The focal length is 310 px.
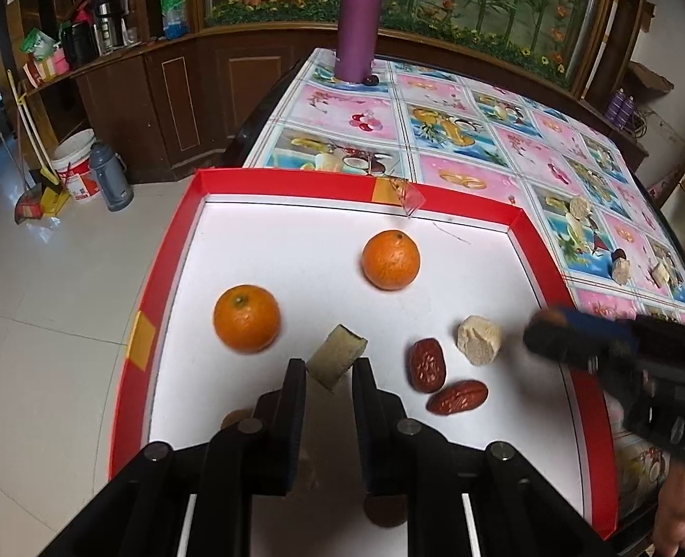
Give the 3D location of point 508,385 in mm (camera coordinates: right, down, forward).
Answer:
(100, 62, 156)

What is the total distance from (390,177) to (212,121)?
4.636 feet

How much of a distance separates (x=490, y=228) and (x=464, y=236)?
0.110ft

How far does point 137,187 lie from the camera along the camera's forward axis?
51.18 inches

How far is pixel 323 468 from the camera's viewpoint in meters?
0.119

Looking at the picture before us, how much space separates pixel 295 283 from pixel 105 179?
57.48 inches

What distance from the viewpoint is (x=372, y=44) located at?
37.8 cm

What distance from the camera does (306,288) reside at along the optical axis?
175mm

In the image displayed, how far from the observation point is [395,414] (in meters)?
0.086

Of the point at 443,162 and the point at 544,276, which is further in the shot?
the point at 443,162

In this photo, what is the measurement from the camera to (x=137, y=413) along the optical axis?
10.7cm

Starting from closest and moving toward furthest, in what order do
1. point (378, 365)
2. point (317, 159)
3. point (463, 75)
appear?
point (378, 365), point (317, 159), point (463, 75)

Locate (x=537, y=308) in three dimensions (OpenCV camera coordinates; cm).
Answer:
(14.7, 2.1, 19.8)

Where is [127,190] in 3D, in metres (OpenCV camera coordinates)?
(-1.047, -0.448, 1.199)

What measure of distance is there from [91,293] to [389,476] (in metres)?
1.343

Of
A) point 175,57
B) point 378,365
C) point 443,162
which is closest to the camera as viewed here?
point 378,365

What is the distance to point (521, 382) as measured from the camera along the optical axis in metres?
0.158

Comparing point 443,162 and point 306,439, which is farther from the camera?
point 443,162

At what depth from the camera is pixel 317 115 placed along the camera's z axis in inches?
12.67

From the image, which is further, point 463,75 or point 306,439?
point 463,75

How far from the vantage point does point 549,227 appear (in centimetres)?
26.8

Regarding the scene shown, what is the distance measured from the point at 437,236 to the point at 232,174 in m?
0.154

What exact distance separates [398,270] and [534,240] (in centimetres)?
13.8
